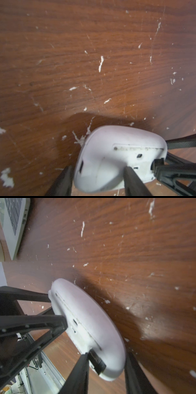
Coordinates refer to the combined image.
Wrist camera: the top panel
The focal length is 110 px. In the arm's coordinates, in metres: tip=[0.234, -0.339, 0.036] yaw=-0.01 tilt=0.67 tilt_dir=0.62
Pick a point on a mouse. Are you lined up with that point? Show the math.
Mouse: pixel (109, 153)
Going straight down, the gripper lands at: (96, 165)
Error right in the picture ~ 0.006 m
Error up in the picture ~ 0.014 m
Picture right, in the arm's axes = (cos(yaw), sin(yaw)) = (cos(-0.01), sin(-0.01)) = (1.000, -0.010)
Picture up, in the arm's axes = (-sin(yaw), cos(yaw)) = (0.010, 1.000)
Move = error right * picture right + error up * picture up = 0.006 * (1.000, -0.010) + 0.014 * (0.010, 1.000) = (0.006, 0.014) m
Target = tip + move = (0.234, -0.339) + (0.006, 0.014) = (0.240, -0.325) m
Length of the move = sqrt(0.006**2 + 0.014**2) = 0.015 m
Lined up (within 0.02 m)? 0.015 < 0.02, so yes
